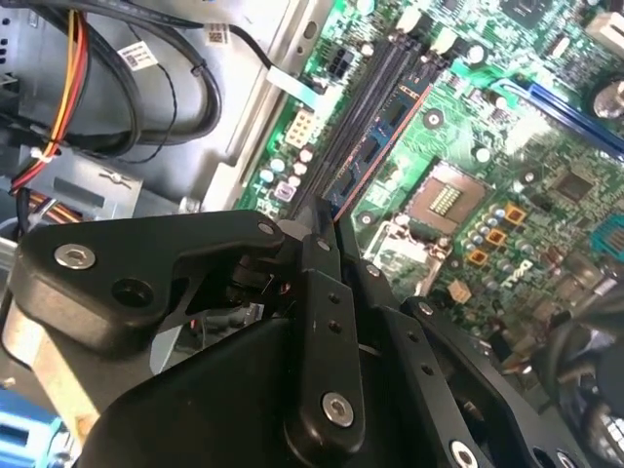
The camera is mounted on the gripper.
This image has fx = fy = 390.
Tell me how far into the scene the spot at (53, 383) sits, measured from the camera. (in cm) 6.5 cm
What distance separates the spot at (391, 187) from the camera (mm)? 246 mm
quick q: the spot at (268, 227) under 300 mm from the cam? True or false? true
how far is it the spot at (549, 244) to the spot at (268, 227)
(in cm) 23.3 cm
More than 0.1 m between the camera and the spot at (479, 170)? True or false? true
